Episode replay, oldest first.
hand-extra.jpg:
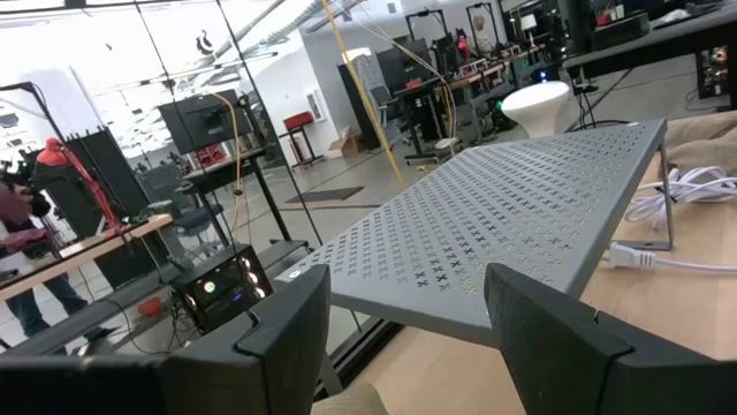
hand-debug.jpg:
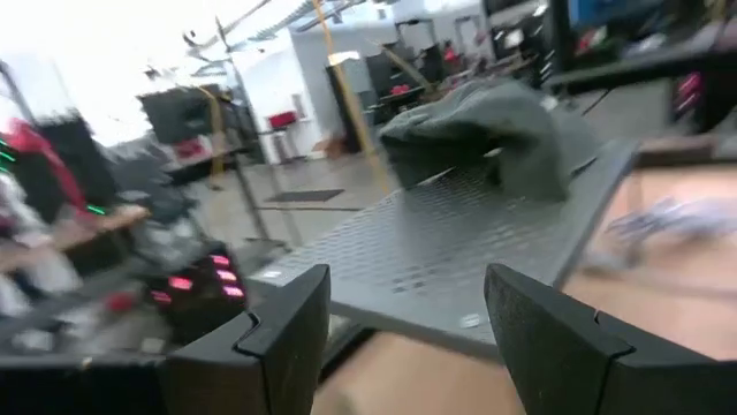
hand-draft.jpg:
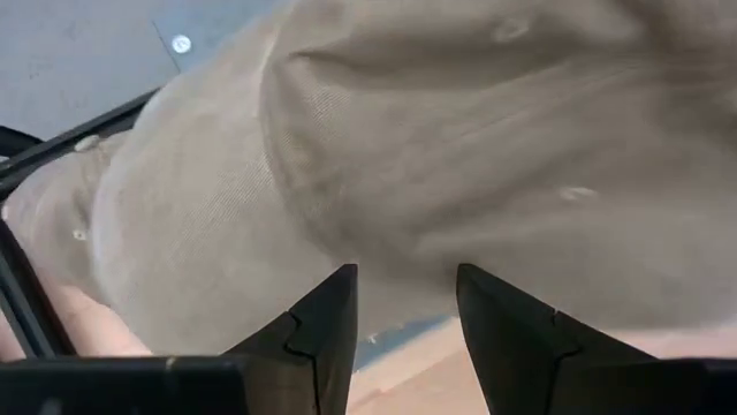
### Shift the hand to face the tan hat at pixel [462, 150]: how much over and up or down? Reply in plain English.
The lateral and vertical move bringing the gripper in line with the tan hat at pixel [462, 150] is 1.9 cm to the right and 3.2 cm up.

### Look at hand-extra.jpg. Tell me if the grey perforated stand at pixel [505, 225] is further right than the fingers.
yes

